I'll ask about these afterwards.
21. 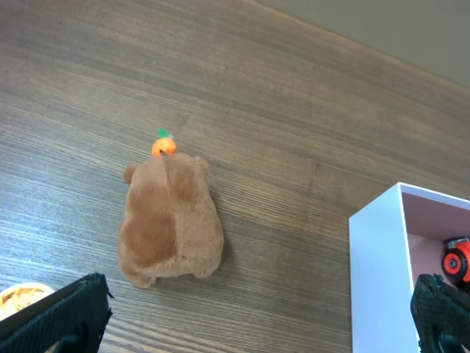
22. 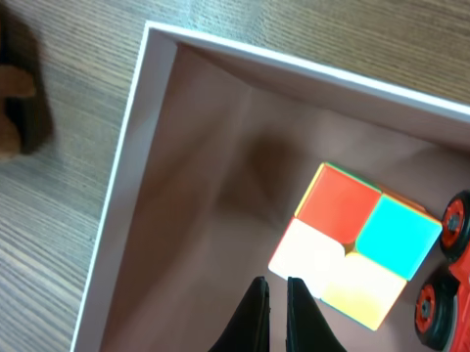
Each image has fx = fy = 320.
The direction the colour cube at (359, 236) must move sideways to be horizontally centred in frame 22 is left.
